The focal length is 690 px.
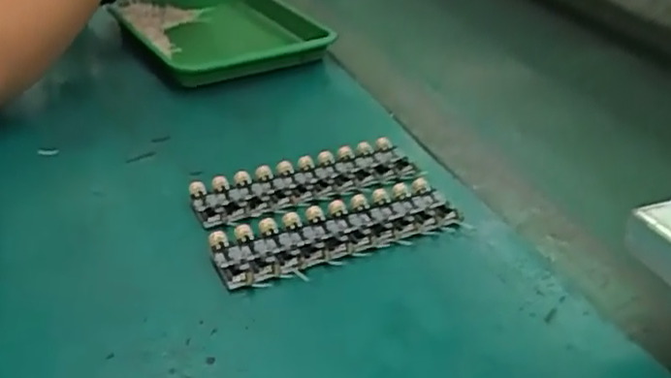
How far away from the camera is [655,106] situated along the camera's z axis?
3.564 feet

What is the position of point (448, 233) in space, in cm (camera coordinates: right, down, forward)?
(7.0, 2.7, 42.9)

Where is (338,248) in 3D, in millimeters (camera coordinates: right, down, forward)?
(2, 35, 407)

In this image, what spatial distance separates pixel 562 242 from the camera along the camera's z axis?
430mm

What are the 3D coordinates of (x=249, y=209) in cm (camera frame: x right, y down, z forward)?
(-5.4, 1.3, 43.6)

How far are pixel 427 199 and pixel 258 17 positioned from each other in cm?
40.6

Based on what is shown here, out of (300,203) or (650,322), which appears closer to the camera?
(650,322)

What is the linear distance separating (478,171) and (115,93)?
0.33 m

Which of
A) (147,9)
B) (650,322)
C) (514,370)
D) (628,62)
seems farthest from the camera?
(628,62)

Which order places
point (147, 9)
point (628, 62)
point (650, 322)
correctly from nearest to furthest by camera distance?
1. point (650, 322)
2. point (147, 9)
3. point (628, 62)

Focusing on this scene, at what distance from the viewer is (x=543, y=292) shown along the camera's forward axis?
1.241ft

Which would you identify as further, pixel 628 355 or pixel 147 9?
pixel 147 9

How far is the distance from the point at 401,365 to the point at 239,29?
517mm

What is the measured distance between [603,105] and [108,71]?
0.79 metres

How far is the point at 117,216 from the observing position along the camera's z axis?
0.45m

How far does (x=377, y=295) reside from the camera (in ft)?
1.22

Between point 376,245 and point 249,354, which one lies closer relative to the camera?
point 249,354

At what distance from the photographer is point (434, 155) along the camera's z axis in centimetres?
50.5

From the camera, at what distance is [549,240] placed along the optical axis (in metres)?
0.43

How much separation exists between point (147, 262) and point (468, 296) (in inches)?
7.23

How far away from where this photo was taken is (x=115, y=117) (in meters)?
0.58

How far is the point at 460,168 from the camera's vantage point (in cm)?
49.6

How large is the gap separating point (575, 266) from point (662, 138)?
0.84m
